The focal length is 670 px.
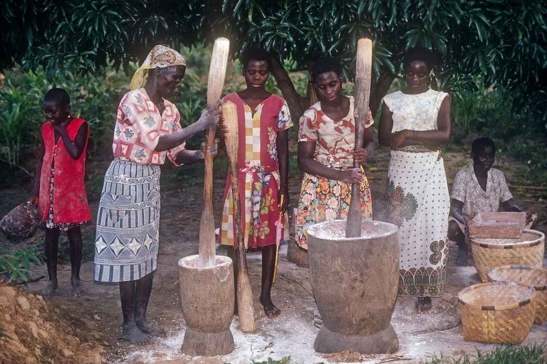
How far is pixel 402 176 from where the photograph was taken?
4367 millimetres

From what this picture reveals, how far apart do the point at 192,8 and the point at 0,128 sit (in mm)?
4782

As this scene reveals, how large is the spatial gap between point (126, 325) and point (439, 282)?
2030 millimetres

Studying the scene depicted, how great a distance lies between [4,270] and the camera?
402cm

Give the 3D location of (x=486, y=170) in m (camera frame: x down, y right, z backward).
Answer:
(-0.09, 1.65, -5.19)

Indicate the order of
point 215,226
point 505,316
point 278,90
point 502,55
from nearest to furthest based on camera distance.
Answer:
point 505,316 → point 502,55 → point 215,226 → point 278,90

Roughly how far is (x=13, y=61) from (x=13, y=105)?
3.35m

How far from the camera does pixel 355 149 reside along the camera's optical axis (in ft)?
12.5

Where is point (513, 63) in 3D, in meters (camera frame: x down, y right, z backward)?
(-0.90, 1.81, -5.05)

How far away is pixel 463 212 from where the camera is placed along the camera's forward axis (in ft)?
17.5

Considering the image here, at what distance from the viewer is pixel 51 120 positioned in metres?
4.75

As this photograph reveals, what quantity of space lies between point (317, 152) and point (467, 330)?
1.39 m

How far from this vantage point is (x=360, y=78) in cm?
370

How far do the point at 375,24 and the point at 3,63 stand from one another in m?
3.15

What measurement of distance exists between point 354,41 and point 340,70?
1.10 feet

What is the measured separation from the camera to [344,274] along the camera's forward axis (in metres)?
3.54

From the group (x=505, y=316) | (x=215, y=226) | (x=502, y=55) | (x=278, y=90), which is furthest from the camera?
(x=278, y=90)

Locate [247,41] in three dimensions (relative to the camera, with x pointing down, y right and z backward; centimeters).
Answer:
(-99, -18, -470)

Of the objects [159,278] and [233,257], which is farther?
[159,278]

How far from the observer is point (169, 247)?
239 inches

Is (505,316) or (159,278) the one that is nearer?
(505,316)

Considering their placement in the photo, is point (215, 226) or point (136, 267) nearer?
point (136, 267)

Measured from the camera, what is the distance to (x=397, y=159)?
4.39 meters
